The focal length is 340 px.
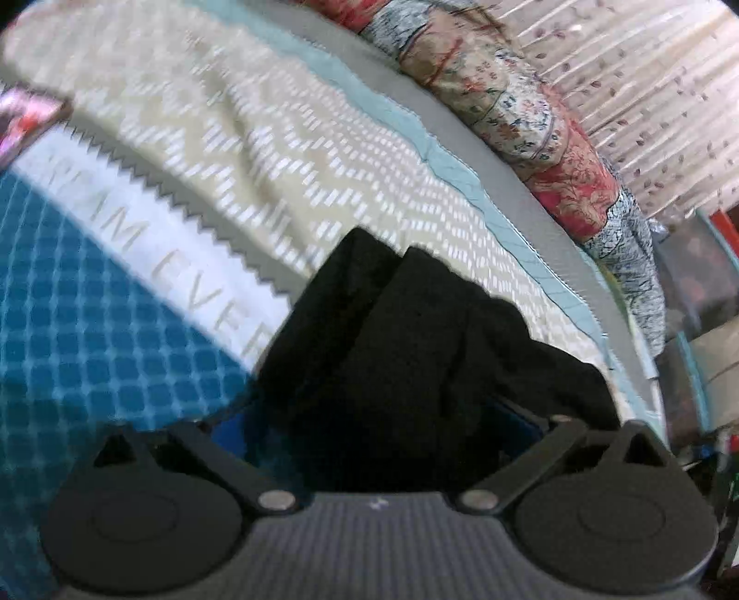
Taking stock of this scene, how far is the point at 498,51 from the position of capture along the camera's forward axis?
23.25 inches

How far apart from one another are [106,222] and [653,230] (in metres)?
1.690

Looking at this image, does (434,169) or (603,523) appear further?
(434,169)

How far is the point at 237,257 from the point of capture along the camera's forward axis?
5.71 inches

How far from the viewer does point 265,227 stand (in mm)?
162

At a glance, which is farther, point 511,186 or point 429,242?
point 511,186

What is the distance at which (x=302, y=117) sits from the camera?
22.7 centimetres

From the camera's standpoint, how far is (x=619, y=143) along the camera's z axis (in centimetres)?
97.8

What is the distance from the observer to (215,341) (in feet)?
0.404

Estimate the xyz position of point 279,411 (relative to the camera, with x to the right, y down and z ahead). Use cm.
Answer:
(-3.8, 3.5, 12.3)

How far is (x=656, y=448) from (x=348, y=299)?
13.7 cm

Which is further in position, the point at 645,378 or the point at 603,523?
the point at 645,378

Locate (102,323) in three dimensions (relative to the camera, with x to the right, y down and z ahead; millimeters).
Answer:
(-98, 2, 93)

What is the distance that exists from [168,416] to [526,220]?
54.7 cm

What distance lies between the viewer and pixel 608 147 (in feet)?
3.318

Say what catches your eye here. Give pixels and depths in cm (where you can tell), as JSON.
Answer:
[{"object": "flowered curtain", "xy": [647, 83]}, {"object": "cream patterned bedspread", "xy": [287, 153], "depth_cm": 19.7}]

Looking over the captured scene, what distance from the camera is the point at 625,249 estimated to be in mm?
683

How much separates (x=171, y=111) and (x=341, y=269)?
14.6 cm
